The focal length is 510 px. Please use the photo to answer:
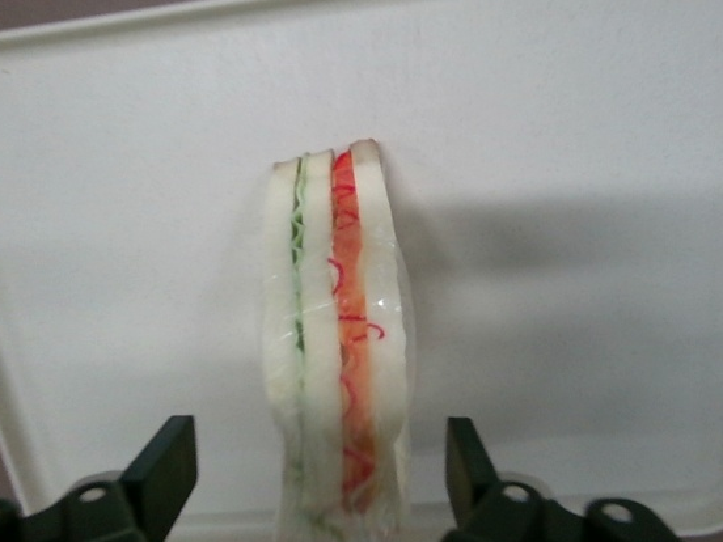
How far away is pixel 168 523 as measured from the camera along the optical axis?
0.13m

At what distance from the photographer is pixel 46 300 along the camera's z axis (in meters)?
0.25

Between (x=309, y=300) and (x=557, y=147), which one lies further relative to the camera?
(x=557, y=147)

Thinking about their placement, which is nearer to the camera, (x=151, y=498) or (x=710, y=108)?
(x=151, y=498)

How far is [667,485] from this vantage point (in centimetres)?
25.5

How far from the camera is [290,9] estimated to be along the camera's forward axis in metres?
0.21

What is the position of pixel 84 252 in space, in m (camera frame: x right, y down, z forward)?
(-0.133, -0.009, 0.243)

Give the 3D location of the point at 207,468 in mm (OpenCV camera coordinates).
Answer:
(-83, 106, 272)

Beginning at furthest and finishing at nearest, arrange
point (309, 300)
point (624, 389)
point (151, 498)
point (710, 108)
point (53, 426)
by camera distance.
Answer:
point (53, 426) → point (624, 389) → point (710, 108) → point (309, 300) → point (151, 498)

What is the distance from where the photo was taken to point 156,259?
0.792 feet

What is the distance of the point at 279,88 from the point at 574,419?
0.21 m

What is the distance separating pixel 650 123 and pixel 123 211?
0.770 feet

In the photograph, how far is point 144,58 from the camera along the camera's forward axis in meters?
0.22

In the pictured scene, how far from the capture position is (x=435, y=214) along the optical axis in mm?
226

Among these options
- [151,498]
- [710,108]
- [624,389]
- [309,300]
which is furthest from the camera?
[624,389]

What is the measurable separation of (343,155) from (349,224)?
0.04 metres

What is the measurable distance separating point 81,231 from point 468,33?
0.642 ft

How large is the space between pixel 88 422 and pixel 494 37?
0.27m

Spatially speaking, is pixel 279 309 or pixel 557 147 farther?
pixel 557 147

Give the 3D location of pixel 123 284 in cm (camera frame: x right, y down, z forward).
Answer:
(-11.5, 0.7, 24.6)

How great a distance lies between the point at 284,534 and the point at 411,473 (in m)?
0.13

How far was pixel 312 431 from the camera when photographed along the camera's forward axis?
0.15 metres

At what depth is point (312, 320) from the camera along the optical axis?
159mm
